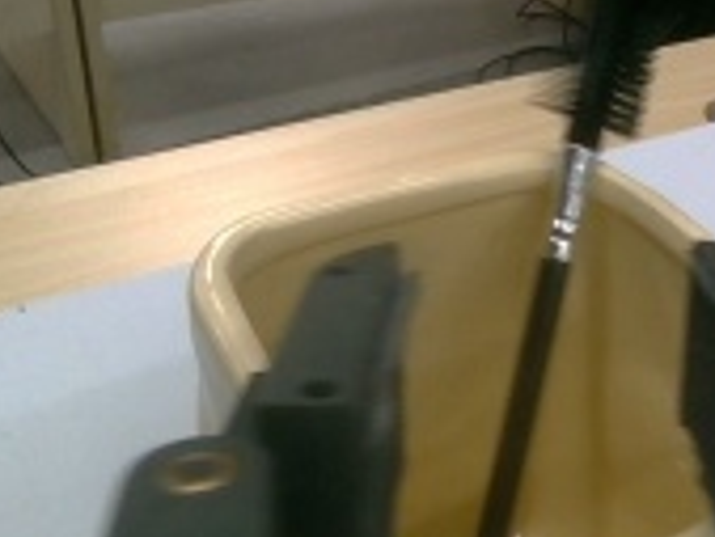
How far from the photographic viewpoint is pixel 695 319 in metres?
0.095

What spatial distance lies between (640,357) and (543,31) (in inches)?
73.91

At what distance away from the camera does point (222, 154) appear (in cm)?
39.8

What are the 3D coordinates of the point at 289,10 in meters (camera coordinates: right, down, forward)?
(-0.111, -0.439, 1.578)

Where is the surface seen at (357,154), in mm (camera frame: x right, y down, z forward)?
(1, -50, 401)

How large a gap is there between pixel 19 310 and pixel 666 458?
19.9 centimetres

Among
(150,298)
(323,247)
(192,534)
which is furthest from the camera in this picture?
(150,298)

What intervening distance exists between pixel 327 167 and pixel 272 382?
31.8 cm

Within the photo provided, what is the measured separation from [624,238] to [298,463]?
10.3 centimetres

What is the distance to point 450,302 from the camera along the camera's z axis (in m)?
0.172

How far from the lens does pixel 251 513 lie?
0.213 feet

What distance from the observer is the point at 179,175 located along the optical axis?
1.256 feet

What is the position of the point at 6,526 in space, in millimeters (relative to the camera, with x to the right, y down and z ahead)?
(-83, 62, 229)

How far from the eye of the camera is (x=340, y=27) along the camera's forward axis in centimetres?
165.5

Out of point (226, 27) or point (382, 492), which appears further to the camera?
point (226, 27)

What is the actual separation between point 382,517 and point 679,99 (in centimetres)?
42.8

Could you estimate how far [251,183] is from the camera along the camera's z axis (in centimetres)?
38.0

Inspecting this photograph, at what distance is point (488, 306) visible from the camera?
0.579 feet

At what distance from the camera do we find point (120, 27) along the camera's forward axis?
4.780 ft

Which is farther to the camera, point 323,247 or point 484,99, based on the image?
point 484,99

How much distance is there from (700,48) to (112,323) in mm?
382

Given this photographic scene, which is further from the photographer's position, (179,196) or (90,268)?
(179,196)

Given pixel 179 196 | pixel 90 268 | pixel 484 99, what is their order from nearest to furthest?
pixel 90 268, pixel 179 196, pixel 484 99
